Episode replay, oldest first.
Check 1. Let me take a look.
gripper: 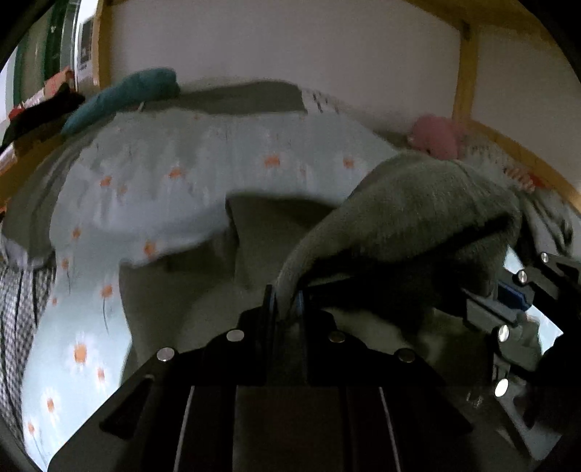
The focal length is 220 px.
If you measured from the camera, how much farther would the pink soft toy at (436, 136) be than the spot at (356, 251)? 0.602 m
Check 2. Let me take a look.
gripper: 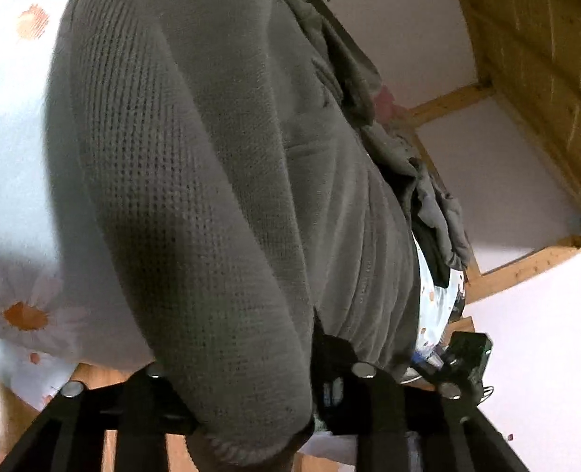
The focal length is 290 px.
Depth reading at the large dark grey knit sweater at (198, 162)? 0.066 m
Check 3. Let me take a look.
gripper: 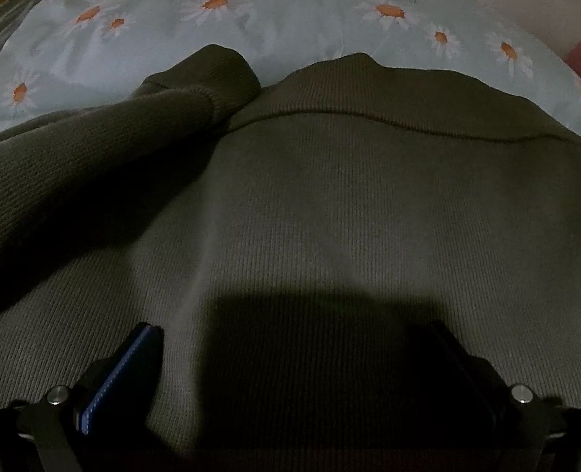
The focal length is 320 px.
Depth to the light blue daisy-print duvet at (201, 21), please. 0.216 m
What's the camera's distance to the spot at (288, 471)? 0.069 m
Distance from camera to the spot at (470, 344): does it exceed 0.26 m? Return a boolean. false
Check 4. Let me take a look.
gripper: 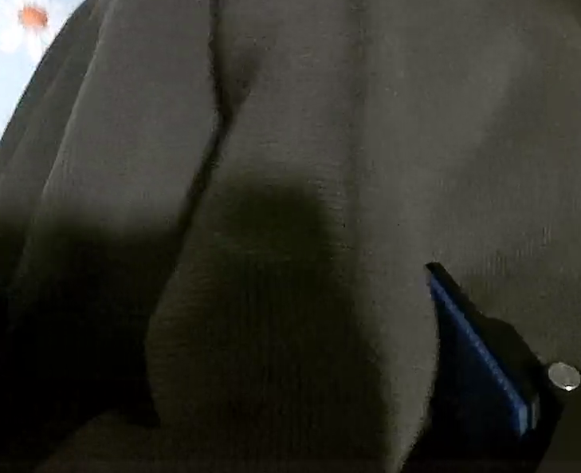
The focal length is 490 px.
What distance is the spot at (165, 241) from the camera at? 0.097 m
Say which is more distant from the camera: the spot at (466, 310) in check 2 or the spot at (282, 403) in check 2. the spot at (466, 310) in check 2
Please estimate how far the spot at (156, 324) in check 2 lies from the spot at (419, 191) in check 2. 0.761 m
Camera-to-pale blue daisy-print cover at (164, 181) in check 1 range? 0.278 m
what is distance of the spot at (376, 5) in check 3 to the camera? 0.232 m
